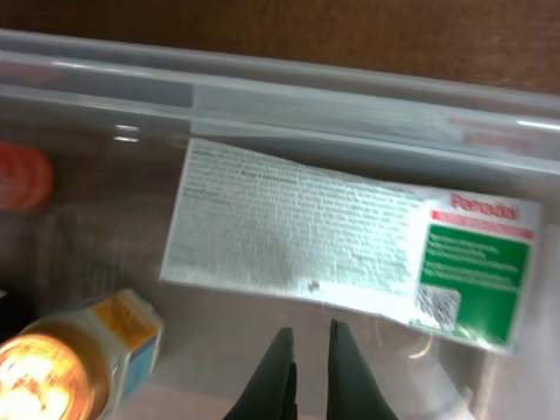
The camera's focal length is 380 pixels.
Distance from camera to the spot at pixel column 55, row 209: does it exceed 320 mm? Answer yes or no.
no
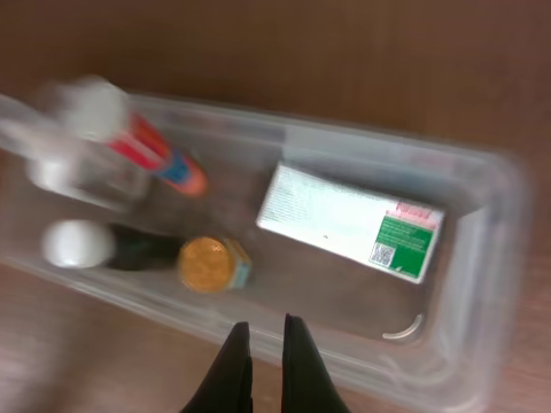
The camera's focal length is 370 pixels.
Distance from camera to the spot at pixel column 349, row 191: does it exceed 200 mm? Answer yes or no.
yes
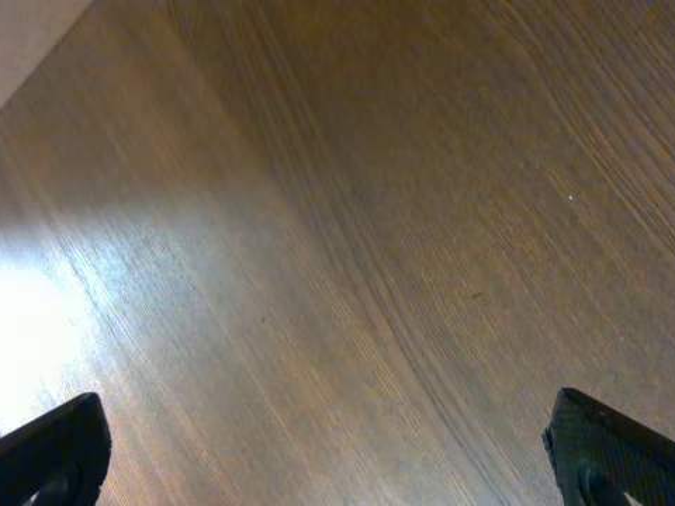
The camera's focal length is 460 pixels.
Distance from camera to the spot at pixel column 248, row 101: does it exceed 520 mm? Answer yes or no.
no
